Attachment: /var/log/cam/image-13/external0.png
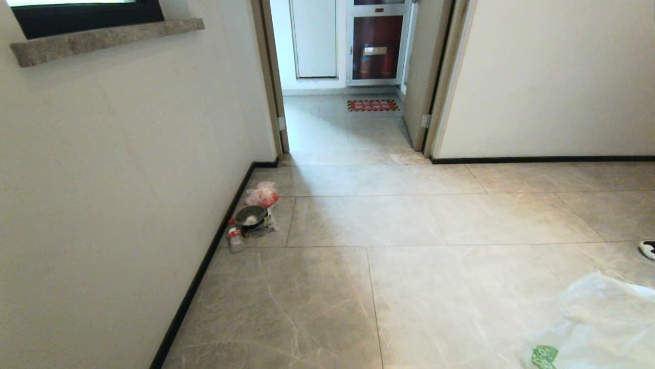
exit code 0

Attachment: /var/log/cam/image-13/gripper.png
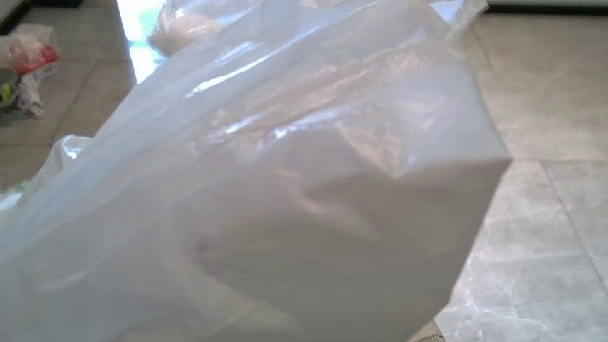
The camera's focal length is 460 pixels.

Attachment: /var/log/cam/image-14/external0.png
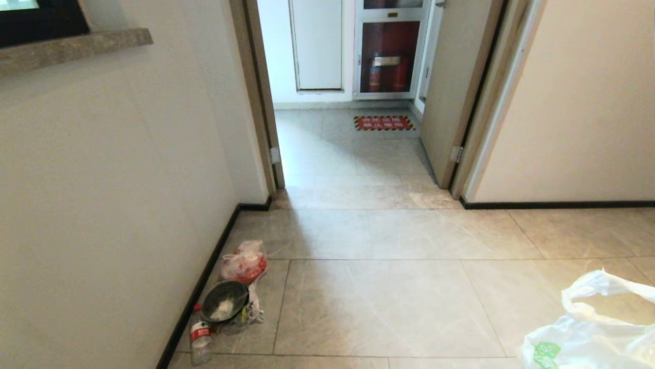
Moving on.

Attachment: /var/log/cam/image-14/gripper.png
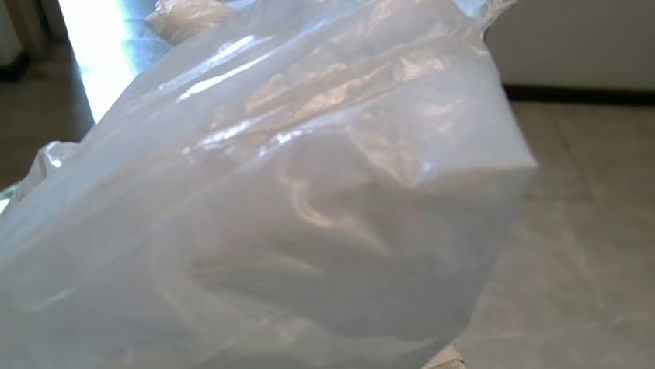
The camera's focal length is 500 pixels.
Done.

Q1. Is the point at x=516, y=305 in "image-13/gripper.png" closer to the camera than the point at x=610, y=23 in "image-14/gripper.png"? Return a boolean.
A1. true

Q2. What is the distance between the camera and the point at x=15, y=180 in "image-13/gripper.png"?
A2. 100.0 cm

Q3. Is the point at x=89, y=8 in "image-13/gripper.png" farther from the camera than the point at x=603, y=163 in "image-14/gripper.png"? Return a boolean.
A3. true

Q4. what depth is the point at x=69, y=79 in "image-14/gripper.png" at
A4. 131.8 cm

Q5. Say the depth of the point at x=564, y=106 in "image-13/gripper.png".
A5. 130.7 cm

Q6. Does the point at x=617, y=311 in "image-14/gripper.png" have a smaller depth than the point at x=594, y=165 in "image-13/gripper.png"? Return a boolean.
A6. true

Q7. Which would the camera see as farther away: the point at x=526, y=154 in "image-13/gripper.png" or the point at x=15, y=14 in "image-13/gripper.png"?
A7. the point at x=15, y=14 in "image-13/gripper.png"

